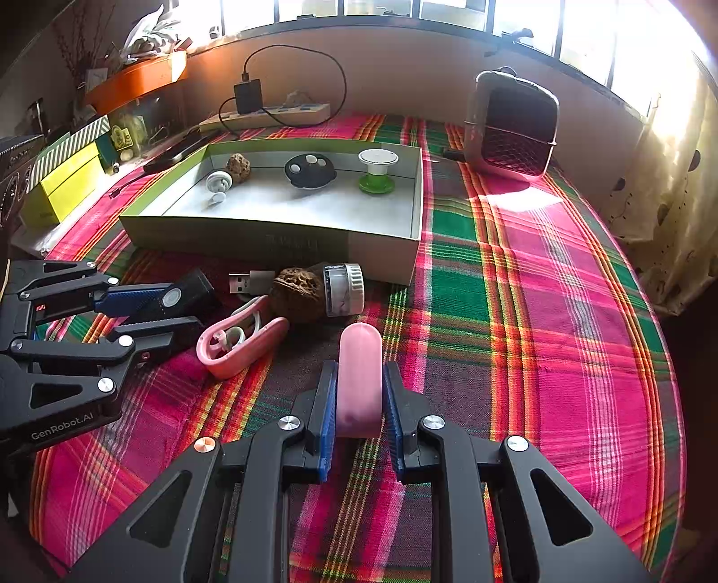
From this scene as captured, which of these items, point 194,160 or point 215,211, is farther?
point 194,160

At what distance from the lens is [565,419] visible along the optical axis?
0.109 meters

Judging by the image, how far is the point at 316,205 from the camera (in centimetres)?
21.8

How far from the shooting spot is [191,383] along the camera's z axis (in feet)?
0.398

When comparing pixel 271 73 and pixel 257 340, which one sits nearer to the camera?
pixel 257 340

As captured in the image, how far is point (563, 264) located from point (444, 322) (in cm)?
14.0

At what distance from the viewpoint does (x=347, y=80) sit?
41.4cm

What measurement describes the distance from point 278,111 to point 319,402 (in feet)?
1.580

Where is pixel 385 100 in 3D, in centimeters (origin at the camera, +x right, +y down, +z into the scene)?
(5.6, -39.2, 43.5)

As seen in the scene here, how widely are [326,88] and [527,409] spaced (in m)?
0.597

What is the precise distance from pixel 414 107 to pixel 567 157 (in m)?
0.342

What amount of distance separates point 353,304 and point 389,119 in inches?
17.58

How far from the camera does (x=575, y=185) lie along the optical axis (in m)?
0.326

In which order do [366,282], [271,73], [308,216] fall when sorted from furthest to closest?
[271,73] → [308,216] → [366,282]

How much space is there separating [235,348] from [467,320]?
0.410 ft

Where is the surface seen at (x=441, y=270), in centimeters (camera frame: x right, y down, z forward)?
(5.5, -2.0, 17.5)

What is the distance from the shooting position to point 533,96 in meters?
0.193

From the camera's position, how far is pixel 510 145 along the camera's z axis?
9.53 inches

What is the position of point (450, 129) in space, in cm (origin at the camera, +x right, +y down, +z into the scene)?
(16.9, -31.2, 41.3)

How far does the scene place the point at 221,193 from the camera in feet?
0.713

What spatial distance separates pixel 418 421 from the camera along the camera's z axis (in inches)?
3.09

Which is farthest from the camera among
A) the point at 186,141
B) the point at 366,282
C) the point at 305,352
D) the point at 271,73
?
the point at 271,73

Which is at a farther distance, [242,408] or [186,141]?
[186,141]
